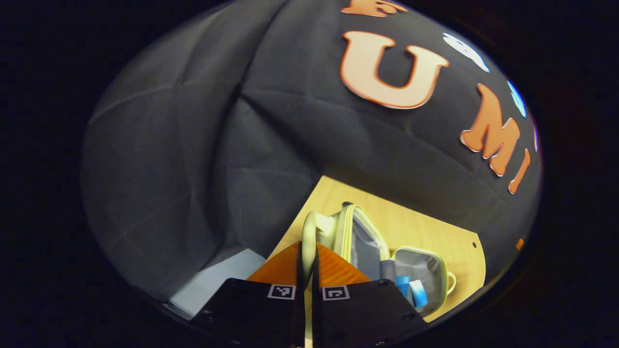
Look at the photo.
Seen from the camera, the spot at (403, 258) lies at a depth of 34.9 centimetres.
The depth gap between the spot at (204, 164) and the farther spot at (220, 212) is 20.9 centimetres.
Checking the spot at (331, 273) against the spot at (224, 161), the farther from the camera turns out to be the spot at (224, 161).
The camera is separated from the spot at (381, 217) by 54.9 centimetres.
Looking through the camera, the spot at (285, 130) is about 59.1 centimetres away.
